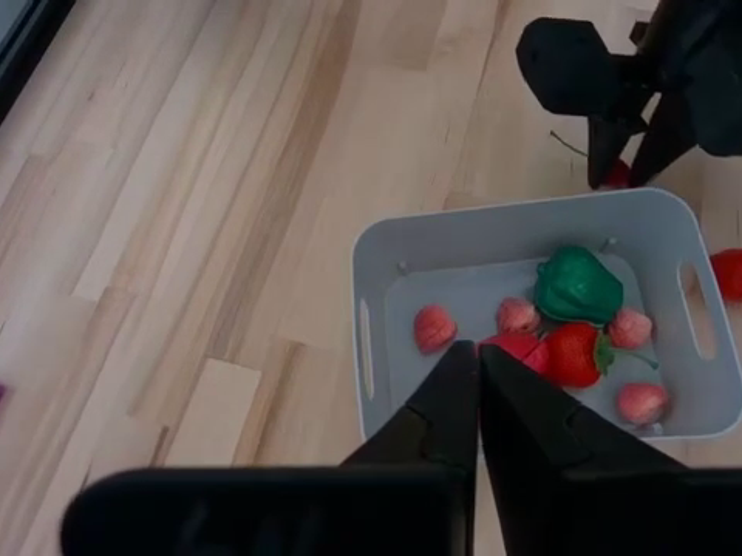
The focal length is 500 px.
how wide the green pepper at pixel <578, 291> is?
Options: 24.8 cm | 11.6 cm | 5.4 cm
5.4 cm
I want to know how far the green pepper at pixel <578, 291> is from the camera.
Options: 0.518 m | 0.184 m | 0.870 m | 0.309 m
0.309 m
